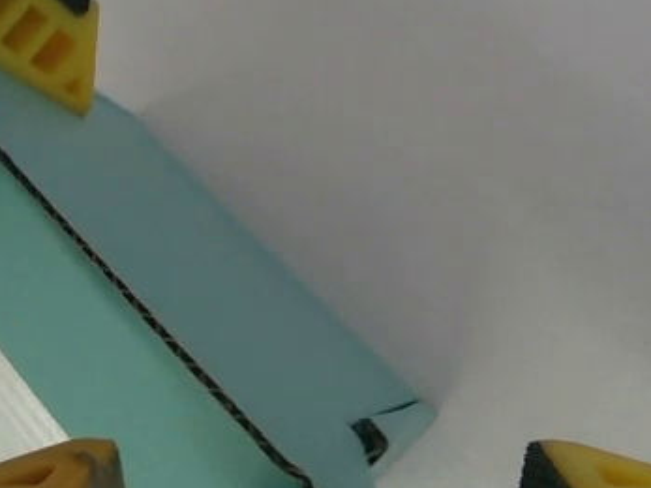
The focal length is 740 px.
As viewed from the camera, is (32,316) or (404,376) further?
(404,376)

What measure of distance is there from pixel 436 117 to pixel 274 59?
0.062m

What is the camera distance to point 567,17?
23.2 centimetres

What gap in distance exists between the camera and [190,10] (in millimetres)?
269

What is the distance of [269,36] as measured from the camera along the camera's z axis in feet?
0.850

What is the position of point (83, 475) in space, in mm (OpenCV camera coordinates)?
(-27, 26, 84)

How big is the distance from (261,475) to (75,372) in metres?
0.038

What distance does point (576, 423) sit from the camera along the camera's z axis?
0.212 metres

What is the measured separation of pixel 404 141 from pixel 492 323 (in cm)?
6.5

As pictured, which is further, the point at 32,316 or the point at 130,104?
the point at 130,104

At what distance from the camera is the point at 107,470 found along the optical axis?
0.092 m

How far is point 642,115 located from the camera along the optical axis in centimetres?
22.2

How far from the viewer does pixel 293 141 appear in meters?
0.249

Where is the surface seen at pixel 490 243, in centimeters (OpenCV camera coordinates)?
(5.1, -0.1, 22.7)

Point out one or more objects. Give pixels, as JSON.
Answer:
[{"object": "paper box", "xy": [145, 320]}]

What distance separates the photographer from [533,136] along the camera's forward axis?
22.9cm

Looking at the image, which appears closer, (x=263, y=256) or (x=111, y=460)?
(x=111, y=460)
